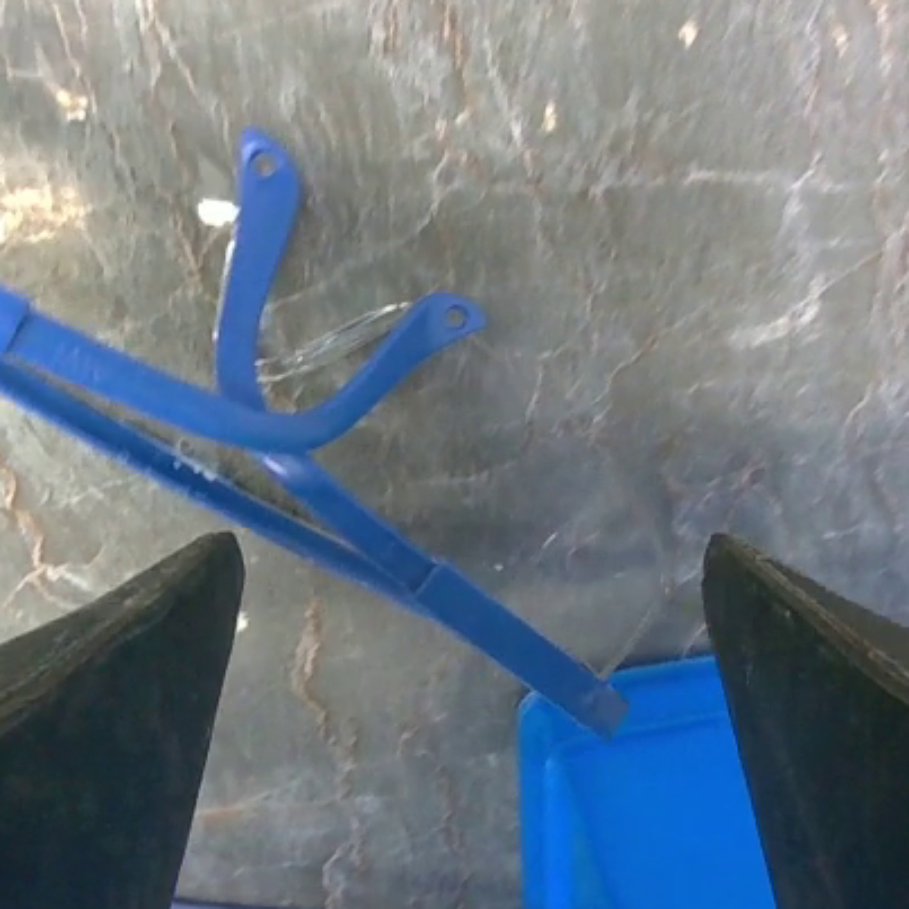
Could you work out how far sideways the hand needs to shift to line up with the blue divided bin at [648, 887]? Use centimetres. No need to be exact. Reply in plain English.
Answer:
The arm's lateral step to align the jaws with the blue divided bin at [648, 887] is 3 centimetres to the right.
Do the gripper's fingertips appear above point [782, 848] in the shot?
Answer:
Yes.
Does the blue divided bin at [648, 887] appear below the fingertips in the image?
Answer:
Yes.
